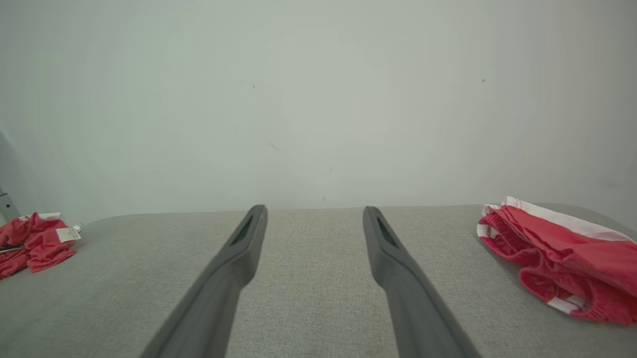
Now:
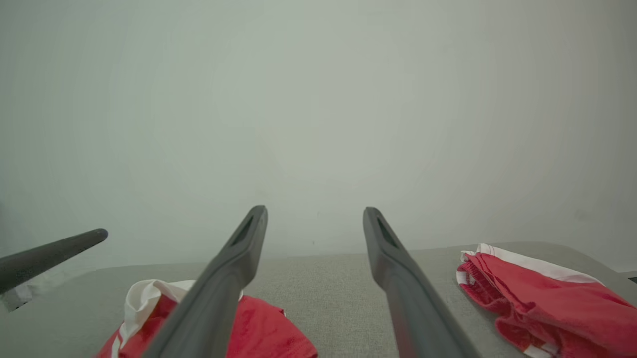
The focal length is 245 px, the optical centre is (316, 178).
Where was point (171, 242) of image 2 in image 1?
[183, 194]
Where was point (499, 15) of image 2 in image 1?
out of view
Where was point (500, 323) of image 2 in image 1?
[524, 274]
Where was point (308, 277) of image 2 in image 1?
[320, 226]
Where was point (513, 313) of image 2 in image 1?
[542, 262]
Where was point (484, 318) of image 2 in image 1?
[505, 270]
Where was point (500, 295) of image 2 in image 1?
[526, 246]
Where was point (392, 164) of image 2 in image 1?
[411, 119]
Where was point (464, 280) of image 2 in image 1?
[485, 234]
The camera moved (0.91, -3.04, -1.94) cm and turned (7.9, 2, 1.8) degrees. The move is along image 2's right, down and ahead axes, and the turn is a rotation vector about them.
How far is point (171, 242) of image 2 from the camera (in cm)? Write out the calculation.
Match in image 1: (183, 194)
Lens distortion: small
Without the rotation = (183, 194) rotated by (-7.9, -2, -1.8) degrees = (170, 234)
Parallax in y = 234 − 242 = -8 px, too small to triangulate
Depth ≈ 79.4 cm
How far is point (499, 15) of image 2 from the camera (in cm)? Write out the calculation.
Match in image 1: out of view, so can't triangulate
Depth ≈ 53.9 cm
